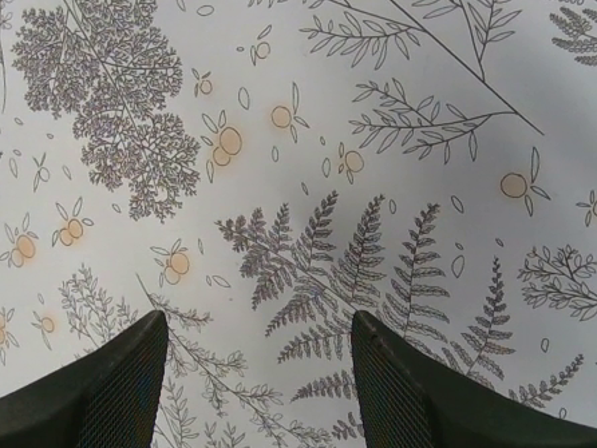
1. how far apart point 273,67 and point 233,99
Give it in mm. Just the number.
21
2. What's the z-distance of point 233,99 from the camera? Give it in mm. Just the number.
215
3. Say the depth of point 114,237. Give it in mm. Just the number.
245
4. what is distance between point 371,99 and point 277,201
Give it in mm. Just the number.
53
5. Estimate depth: point 98,171. Give it in mm. Just the number.
243
6. Is point 517,222 further away from the camera than point 277,201?
Nope.
7. What's the depth of point 273,67 in this frame? Give it in mm. Just the number.
207
8. What's the depth of point 371,99 in this frame? Give it in mm. Just the number.
197
